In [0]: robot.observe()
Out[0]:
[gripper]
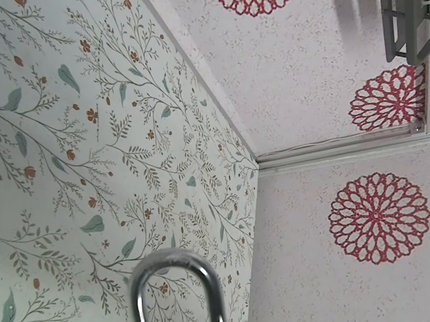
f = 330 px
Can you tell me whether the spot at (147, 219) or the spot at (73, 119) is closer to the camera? It's the spot at (73, 119).
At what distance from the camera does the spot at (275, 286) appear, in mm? I'd say 751 millimetres.
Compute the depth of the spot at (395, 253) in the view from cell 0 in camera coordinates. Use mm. It's roughly 659 millimetres from the lens.
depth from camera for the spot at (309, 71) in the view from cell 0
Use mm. Somewhere near 693 millimetres.
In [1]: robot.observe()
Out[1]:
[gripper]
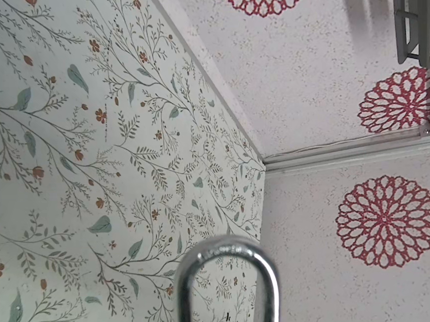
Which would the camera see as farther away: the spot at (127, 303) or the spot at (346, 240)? The spot at (346, 240) is further away.
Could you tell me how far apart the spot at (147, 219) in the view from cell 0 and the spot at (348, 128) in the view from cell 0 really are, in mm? Roughly 547 millimetres.
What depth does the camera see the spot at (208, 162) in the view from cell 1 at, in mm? I'd estimate 629 millimetres.
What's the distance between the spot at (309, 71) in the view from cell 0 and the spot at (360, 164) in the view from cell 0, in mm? Just about 261 millimetres.
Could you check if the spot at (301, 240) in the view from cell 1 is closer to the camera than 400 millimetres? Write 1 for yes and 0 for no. 0
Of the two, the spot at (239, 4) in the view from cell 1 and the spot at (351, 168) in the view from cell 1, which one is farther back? My answer is the spot at (351, 168) in the view from cell 1.
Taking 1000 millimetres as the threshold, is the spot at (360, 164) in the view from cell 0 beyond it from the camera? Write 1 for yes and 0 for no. 0
